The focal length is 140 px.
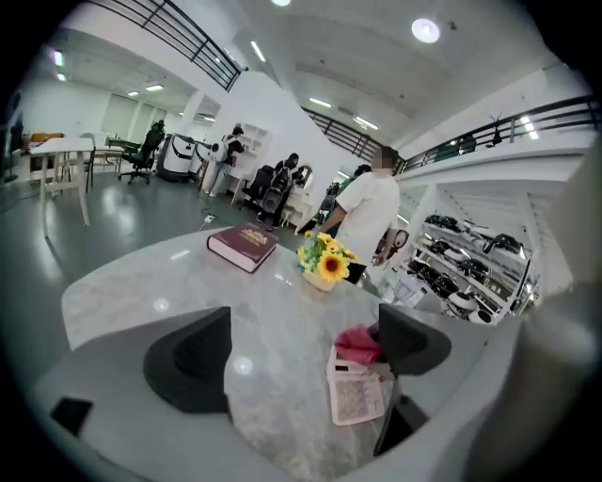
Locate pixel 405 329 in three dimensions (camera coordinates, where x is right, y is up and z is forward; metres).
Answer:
(0.057, -0.051, 0.061)

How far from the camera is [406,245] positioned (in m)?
2.248

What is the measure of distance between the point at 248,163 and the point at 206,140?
1350 millimetres

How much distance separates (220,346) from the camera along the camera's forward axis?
7.7 cm

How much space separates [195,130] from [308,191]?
3758mm

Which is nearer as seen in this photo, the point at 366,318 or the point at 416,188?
the point at 366,318

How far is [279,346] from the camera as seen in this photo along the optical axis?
0.221 meters

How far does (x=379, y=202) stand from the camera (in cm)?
85.2

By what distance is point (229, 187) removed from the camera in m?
3.286

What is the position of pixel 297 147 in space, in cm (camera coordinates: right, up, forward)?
(-15.4, 205.6, 282.1)

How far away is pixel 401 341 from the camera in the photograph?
0.065 m

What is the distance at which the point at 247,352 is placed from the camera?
7.31 inches

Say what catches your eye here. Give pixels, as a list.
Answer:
- glossy grey floor [56, 235]

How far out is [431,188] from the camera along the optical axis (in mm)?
2035

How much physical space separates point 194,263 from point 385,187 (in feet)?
3.422

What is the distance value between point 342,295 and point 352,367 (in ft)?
0.944

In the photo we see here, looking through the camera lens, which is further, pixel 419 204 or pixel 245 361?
pixel 419 204

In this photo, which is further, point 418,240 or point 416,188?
point 416,188
